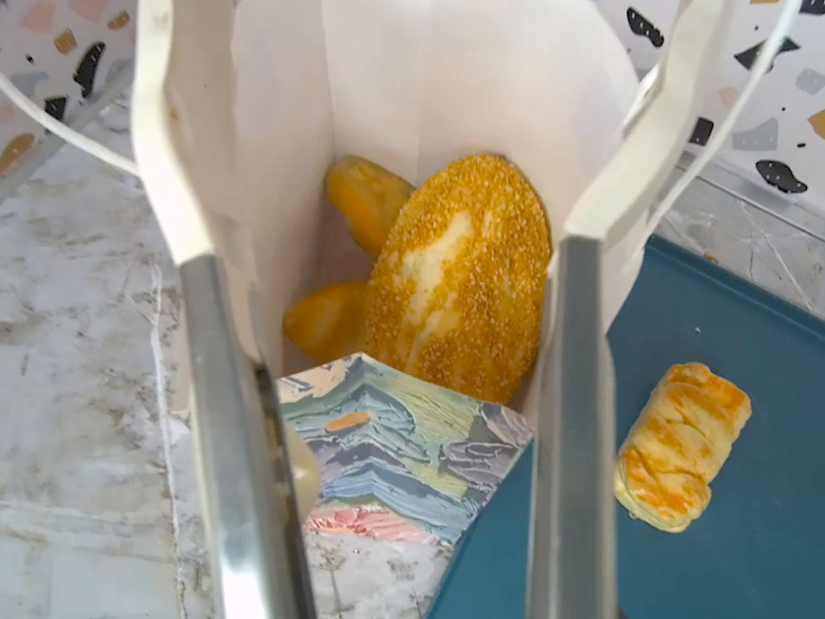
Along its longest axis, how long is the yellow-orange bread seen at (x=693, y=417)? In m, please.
Around 0.109 meters.
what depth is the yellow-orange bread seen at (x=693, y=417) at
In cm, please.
Around 39.6 centimeters.
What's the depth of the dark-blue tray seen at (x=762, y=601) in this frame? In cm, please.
Around 38.9 centimeters.
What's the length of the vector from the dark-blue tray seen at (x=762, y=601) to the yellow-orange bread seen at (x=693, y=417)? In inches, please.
Around 4.8 inches.
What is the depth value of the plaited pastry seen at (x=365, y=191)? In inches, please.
Around 14.1 inches.
